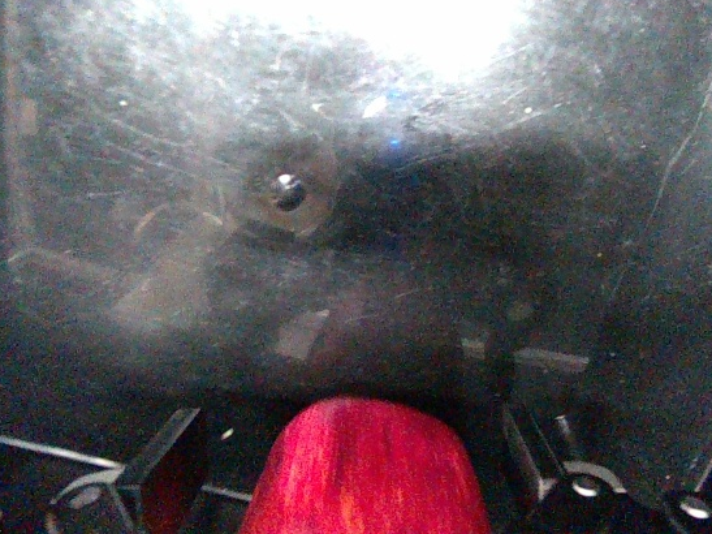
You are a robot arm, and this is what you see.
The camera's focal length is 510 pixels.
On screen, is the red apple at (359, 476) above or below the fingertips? below
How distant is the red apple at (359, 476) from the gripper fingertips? ~1.7 in
